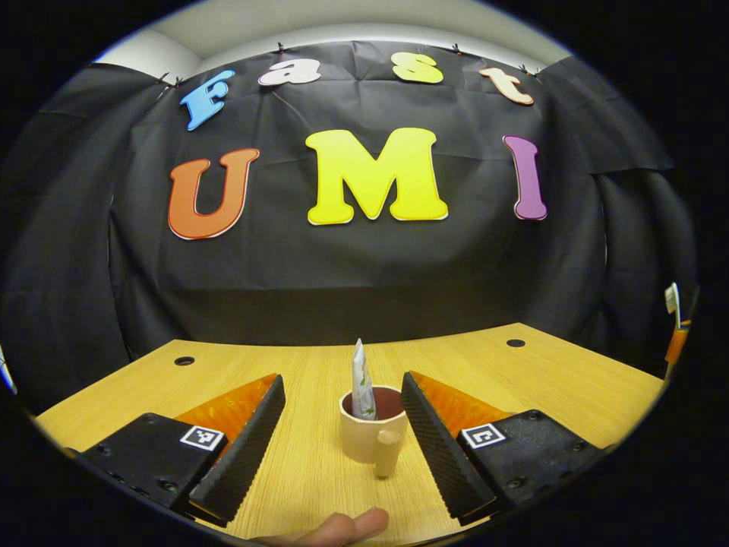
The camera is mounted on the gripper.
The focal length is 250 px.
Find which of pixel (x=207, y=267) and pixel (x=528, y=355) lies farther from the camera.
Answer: In terms of distance to the camera, between pixel (x=207, y=267) and pixel (x=528, y=355) the larger belongs to pixel (x=207, y=267).
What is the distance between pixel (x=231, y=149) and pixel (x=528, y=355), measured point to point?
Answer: The distance separating pixel (x=231, y=149) and pixel (x=528, y=355) is roughly 96.2 cm.
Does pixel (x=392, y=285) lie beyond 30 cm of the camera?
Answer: yes
